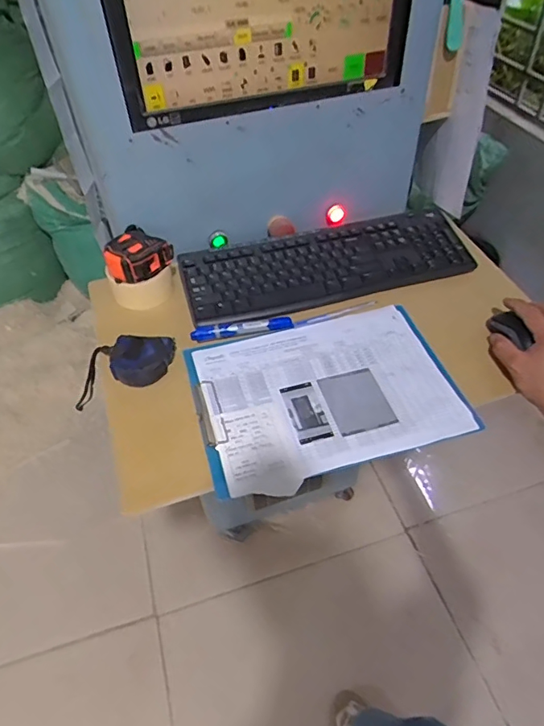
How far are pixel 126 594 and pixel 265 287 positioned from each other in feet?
4.121

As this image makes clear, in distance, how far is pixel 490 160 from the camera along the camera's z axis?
1796 mm

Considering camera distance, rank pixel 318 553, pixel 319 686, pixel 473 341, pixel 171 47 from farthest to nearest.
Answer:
pixel 318 553 → pixel 319 686 → pixel 473 341 → pixel 171 47

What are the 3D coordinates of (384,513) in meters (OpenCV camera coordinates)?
(0.382, 0.510, 1.681)

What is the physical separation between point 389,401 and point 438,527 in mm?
1212

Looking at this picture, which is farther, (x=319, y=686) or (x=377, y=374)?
(x=319, y=686)

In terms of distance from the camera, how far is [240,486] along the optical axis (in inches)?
20.93

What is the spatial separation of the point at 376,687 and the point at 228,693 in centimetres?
41.4

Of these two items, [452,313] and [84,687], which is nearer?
[452,313]

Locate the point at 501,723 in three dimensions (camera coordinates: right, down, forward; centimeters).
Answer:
(60.7, 95.3, 130.6)

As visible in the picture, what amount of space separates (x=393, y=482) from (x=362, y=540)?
224mm

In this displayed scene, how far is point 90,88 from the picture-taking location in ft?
1.933

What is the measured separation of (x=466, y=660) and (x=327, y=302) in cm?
126.5

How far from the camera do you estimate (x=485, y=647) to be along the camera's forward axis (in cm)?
142.8

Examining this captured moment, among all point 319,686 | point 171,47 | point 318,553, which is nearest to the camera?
point 171,47

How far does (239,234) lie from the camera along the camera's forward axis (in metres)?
0.787

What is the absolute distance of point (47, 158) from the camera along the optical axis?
6.757 feet

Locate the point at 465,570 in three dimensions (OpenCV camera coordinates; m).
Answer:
(0.608, 0.651, 1.554)

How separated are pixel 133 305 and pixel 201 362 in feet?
0.479

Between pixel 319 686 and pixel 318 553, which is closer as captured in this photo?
pixel 319 686

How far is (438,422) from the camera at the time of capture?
1.916 ft

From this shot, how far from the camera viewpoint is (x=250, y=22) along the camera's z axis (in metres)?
0.591

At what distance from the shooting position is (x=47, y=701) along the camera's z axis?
145.7 cm
